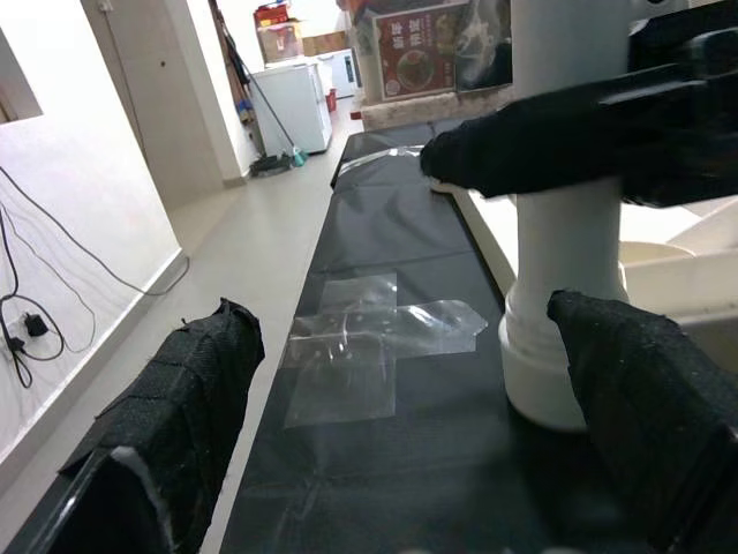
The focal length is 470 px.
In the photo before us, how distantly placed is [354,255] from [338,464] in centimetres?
20.8

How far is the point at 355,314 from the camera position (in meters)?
0.30

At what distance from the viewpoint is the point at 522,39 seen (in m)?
0.14

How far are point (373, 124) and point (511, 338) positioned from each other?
0.98 metres

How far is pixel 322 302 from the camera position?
0.32 meters

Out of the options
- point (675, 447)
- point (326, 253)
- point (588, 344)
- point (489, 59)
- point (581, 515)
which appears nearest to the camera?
point (675, 447)

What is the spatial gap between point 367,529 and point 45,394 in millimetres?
1499

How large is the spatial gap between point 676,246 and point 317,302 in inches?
8.47

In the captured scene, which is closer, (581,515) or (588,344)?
(588,344)

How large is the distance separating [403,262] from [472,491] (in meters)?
0.20

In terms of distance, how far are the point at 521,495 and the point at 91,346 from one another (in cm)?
167.7

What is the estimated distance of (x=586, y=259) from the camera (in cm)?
16.2

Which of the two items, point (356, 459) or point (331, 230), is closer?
point (356, 459)

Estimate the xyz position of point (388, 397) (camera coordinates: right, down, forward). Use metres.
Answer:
(0.011, 0.059, 0.226)

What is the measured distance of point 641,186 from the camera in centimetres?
13.5

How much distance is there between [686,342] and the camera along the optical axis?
70mm

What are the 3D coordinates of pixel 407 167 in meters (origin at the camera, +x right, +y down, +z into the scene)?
(0.052, -0.136, 0.568)

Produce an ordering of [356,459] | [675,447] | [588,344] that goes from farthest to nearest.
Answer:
[356,459], [588,344], [675,447]

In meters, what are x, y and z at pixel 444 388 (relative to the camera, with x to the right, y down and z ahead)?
(0.038, 0.054, 0.225)

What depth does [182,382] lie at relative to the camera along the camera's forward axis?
0.226 feet

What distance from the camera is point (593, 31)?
12.5 centimetres

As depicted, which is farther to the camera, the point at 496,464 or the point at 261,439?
the point at 261,439

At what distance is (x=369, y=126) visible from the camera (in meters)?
1.10
